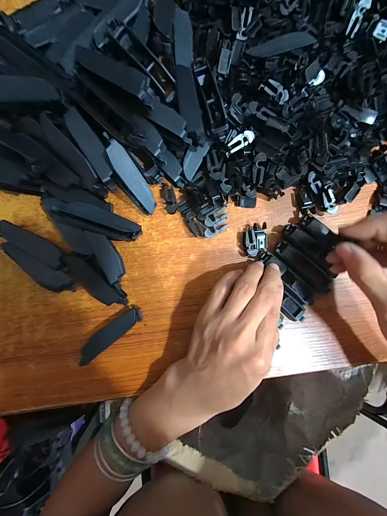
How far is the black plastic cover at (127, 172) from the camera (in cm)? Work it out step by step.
Endpoints: (107, 144), (152, 214)
Physical span ≈ 7.5 cm
Span in the image = sqrt((152 - 107)^2 + (214 - 144)^2) = 83 px
Focal length ≈ 210 px
Depth = focal length * physical span / span in the image = 210 * 7.5 / 83 = 19.0 cm
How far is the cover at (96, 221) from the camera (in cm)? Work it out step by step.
Endpoints: (51, 206), (139, 236)
Physical span ≈ 8.6 cm
Span in the image = sqrt((139 - 51)^2 + (236 - 206)^2) = 93 px
Depth = focal length * physical span / span in the image = 210 * 8.6 / 93 = 19.4 cm
